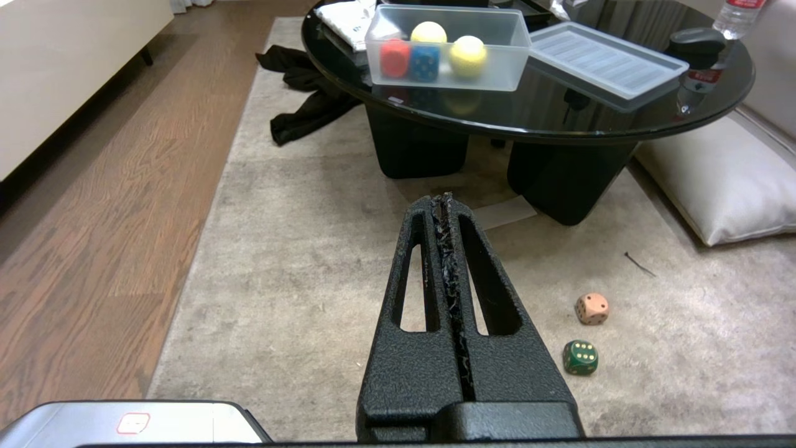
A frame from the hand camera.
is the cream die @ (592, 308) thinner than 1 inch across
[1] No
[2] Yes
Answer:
1
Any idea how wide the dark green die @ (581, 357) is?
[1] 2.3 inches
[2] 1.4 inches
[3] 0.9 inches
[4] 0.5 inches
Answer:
1
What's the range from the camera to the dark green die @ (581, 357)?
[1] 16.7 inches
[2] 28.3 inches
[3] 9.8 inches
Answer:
2
